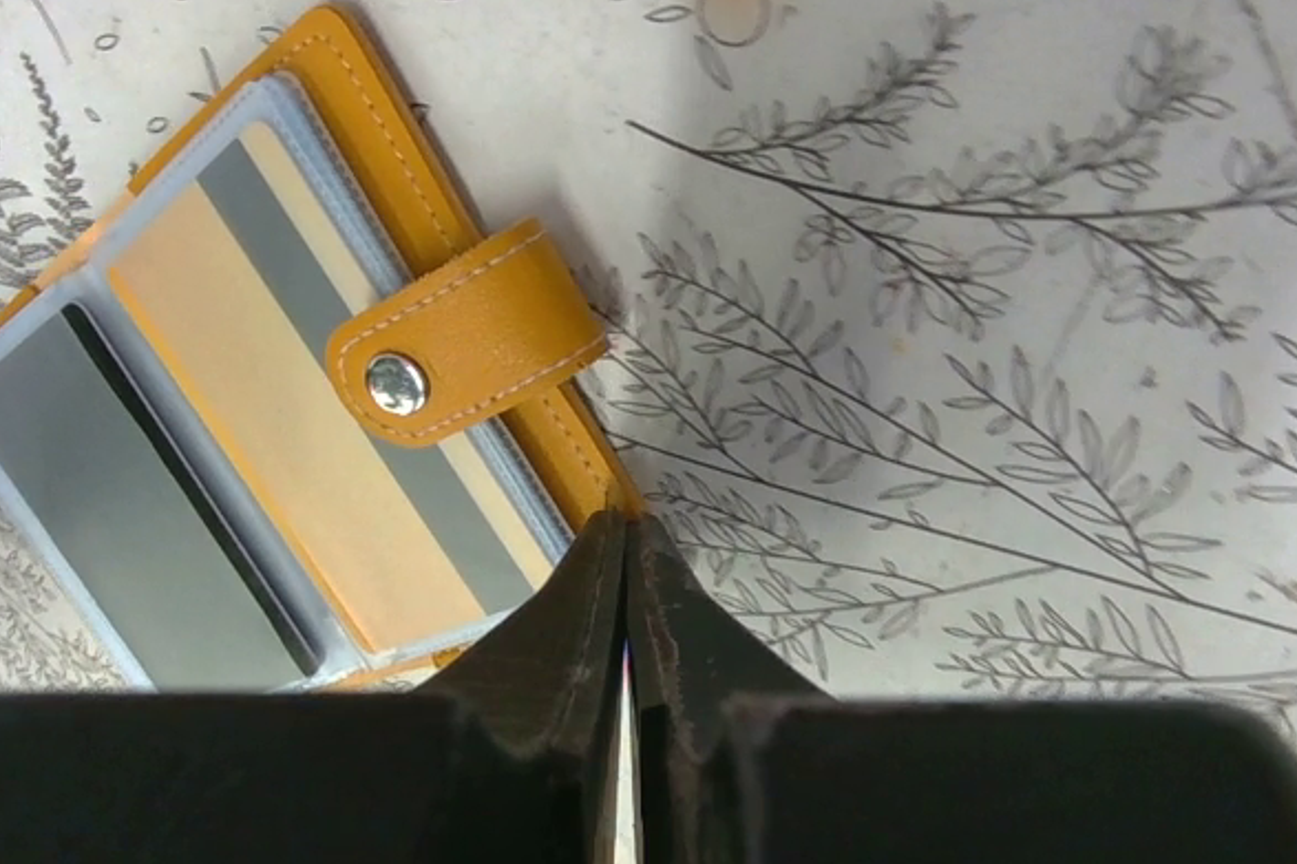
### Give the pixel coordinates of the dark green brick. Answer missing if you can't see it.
missing

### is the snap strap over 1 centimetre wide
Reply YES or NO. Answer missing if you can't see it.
YES

